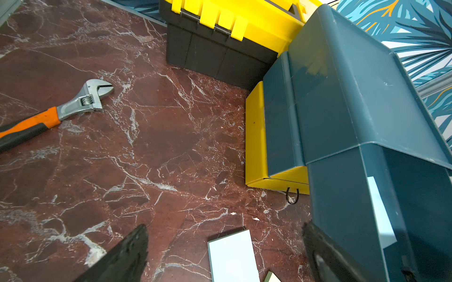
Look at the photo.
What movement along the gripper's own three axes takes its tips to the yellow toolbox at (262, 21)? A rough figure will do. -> Right: 6 cm, up: 14 cm, forward: 26 cm
